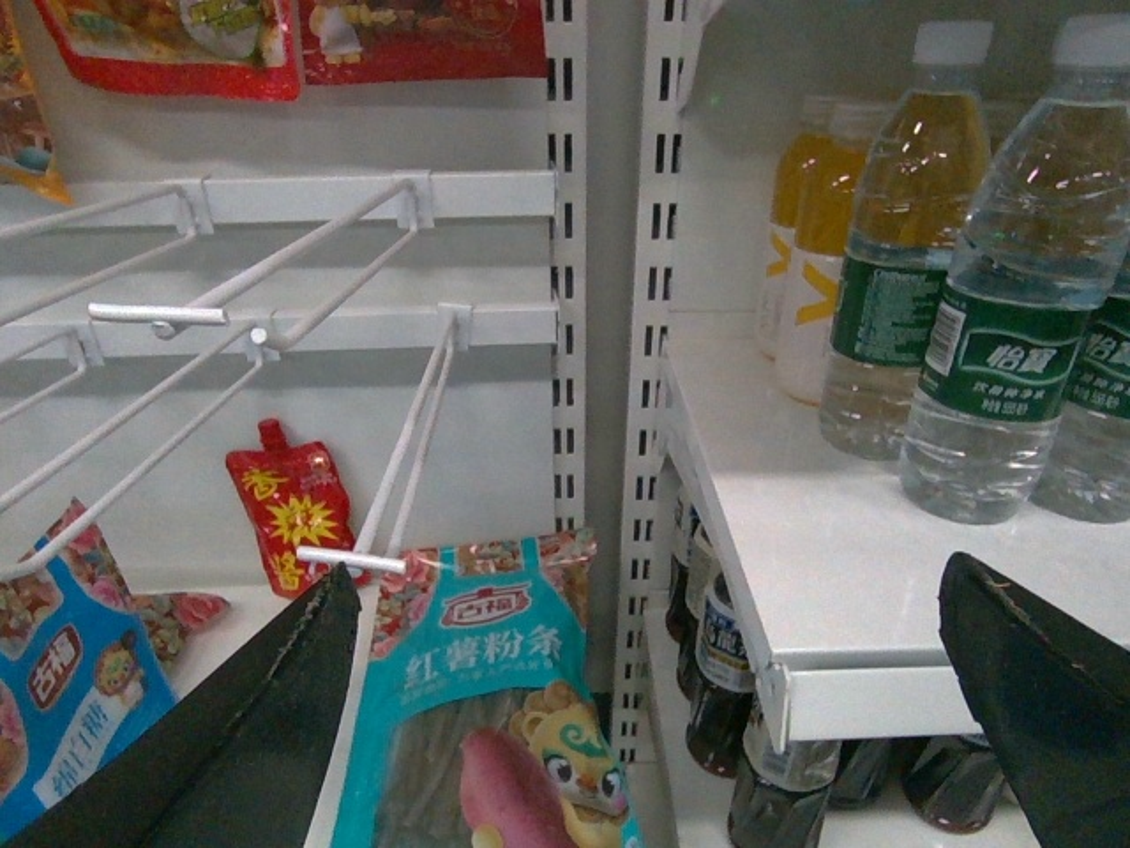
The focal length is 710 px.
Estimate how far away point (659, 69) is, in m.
0.482
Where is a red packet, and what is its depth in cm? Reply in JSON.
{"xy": [292, 493], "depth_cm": 61.2}
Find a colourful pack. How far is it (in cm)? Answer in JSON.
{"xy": [481, 746], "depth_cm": 46.6}
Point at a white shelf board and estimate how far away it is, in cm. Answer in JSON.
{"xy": [700, 795], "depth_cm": 54.6}
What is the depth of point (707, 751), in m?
0.561
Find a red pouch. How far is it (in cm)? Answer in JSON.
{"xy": [225, 48], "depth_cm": 41.7}
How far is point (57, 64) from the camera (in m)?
0.441
